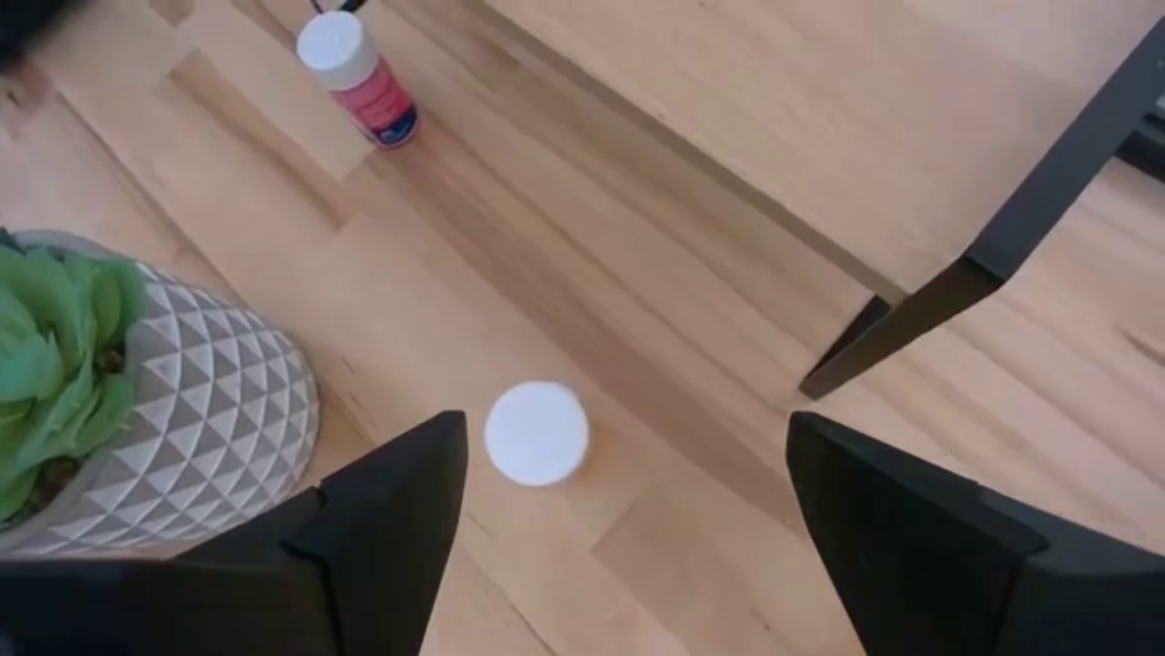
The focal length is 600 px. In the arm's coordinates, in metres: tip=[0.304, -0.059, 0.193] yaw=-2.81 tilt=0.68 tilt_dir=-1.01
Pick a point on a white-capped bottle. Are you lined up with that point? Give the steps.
White-capped bottle: pixel (537, 434)
Spot straight below the gripper: (671, 485)
Gap right in the image ≈ -0.053 m
Gap up in the image ≈ 0.018 m
Image right, in the arm's axes = (cos(yaw), sin(yaw)) = (cos(-2.81), sin(-2.81)) = (-0.946, -0.326)
Image up, in the arm's axes = (-sin(yaw), cos(yaw)) = (0.326, -0.946)
Move = gap right × image right + gap up × image up = -0.053 × (-0.946, -0.326) + 0.018 × (0.326, -0.946) = (0.056, 0.000) m
Goal = tip + move = (0.304, -0.059) + (0.056, 0.000) = (0.360, -0.059) m
Length of the move = √(0.056² + 0.000²) = 0.056 m
Lined up (within 0.02 m)? 0.056 ≥ 0.02, so no
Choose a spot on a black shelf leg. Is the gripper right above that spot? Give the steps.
Black shelf leg: pixel (985, 290)
Spot straight below the gripper: (671, 485)
Gap right in the image ≈ 0.081 m
Gap up in the image ≈ 0.036 m
Image right, in the arm's axes = (cos(yaw), sin(yaw)) = (cos(-2.81), sin(-2.81)) = (-0.946, -0.326)
Image up, in the arm's axes = (-sin(yaw), cos(yaw)) = (0.326, -0.946)
Move = gap right × image right + gap up × image up = 0.081 × (-0.946, -0.326) + 0.036 × (0.326, -0.946) = (-0.065, -0.060) m
Goal = tip + move = (0.304, -0.059) + (-0.065, -0.060) = (0.239, -0.119) m
Length of the move = √((-0.065)² + (-0.060)²) = 0.088 m
Lined up (within 0.02 m)? 0.088 ≥ 0.02, so no
